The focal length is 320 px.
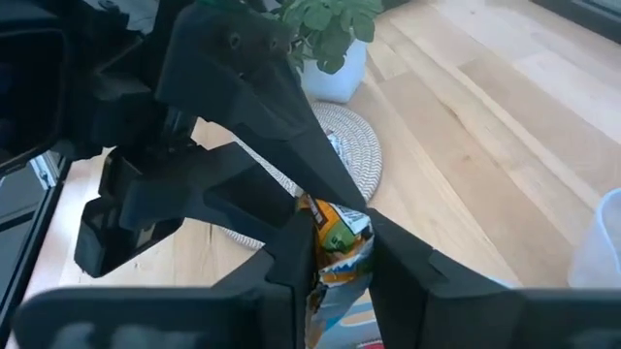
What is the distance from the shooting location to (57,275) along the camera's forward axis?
1.155 ft

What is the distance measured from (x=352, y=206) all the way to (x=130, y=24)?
3.90 inches

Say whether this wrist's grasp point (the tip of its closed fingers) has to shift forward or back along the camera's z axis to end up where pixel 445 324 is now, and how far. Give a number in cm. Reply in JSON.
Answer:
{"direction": "back", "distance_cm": 5.4}

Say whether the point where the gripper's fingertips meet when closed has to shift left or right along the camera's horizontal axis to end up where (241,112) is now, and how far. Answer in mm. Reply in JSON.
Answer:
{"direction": "left", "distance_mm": 35}

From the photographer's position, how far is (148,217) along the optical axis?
134 mm

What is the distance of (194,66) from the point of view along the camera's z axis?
3.98 inches

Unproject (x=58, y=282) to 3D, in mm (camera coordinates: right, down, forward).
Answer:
(-278, 119, 345)

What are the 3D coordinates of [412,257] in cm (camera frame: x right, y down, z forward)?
(2.3, 1.9, 7.1)

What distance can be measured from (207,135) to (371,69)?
244mm

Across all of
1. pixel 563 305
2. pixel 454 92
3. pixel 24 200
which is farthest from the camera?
pixel 24 200

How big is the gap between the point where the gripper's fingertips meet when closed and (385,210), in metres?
0.193

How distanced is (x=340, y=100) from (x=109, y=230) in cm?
30.8

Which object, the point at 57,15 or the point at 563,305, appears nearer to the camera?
the point at 563,305

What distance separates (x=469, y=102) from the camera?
34.5 cm

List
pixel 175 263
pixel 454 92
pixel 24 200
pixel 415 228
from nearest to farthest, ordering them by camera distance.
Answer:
pixel 415 228 < pixel 175 263 < pixel 454 92 < pixel 24 200

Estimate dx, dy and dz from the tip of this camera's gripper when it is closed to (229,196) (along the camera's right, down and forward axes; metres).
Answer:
(-0.043, -0.010, 0.018)

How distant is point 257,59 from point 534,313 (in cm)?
11.1

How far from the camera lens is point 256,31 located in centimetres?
11.2

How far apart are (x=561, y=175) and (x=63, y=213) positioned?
0.569 meters

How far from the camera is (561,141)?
0.287 m

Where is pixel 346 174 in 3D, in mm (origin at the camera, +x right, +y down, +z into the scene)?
(14, 0, 118)

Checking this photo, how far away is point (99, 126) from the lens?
113 mm

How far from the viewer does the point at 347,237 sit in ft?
0.287

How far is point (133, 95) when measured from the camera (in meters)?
0.115

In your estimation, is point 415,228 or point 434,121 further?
point 434,121

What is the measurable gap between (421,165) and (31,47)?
0.294m
